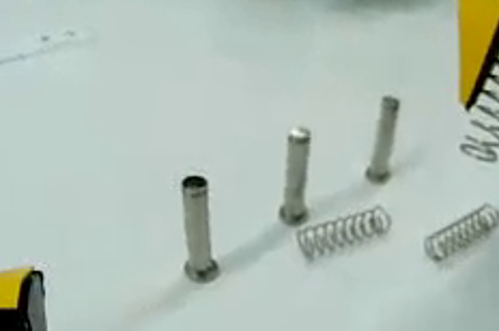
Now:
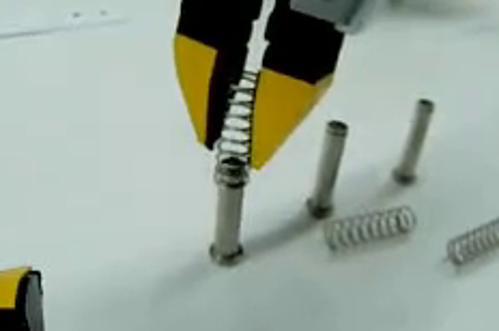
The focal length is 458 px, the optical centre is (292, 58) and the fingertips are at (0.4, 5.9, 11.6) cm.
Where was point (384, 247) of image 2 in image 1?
[360, 249]
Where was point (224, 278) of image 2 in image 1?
[201, 293]
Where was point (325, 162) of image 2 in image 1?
[293, 169]
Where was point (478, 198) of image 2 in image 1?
[454, 190]
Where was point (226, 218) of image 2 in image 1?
[196, 233]
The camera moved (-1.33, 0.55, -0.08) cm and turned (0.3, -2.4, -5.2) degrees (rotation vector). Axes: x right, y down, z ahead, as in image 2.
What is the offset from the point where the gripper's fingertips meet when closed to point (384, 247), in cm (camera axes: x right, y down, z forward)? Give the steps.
Same point in image 1: (360, 249)
Lens distortion: too large to triangulate
Depth ≈ 23.6 cm
Right of the camera ≈ 5.1 cm
Down from the camera ≈ 10.6 cm
From the fingertips = (right, down, depth) − fingertips = (5.1, 10.6, 23.6) − (0.4, 5.9, 11.6) = (4.7, 4.7, 12.0) cm
Between the fingers? no
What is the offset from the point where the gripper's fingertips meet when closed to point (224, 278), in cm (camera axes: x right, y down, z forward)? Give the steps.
Same point in image 1: (201, 293)
Lens distortion: too large to triangulate
Depth ≈ 20.3 cm
Right of the camera ≈ -3.3 cm
Down from the camera ≈ 10.7 cm
From the fingertips = (right, down, depth) − fingertips = (-3.3, 10.7, 20.3) − (0.4, 5.9, 11.6) = (-3.7, 4.8, 8.7) cm
Between the fingers? no
